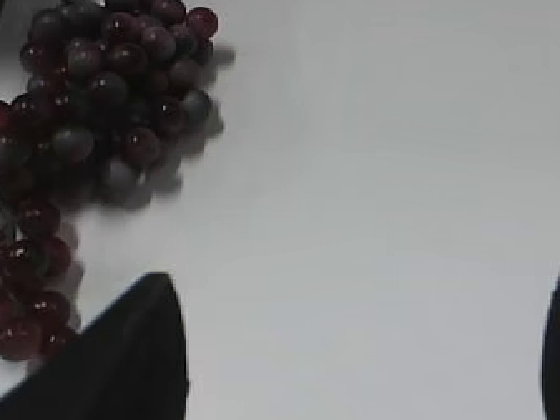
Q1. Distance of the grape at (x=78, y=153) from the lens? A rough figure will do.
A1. About 0.37 m.

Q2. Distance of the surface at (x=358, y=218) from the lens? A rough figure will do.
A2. About 0.37 m.

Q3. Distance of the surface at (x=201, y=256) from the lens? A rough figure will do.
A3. About 0.37 m.

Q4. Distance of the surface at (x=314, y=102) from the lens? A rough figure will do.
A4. About 0.41 m.

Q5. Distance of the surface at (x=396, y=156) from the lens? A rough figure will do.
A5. About 0.39 m.

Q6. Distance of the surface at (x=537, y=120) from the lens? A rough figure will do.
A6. About 0.39 m.

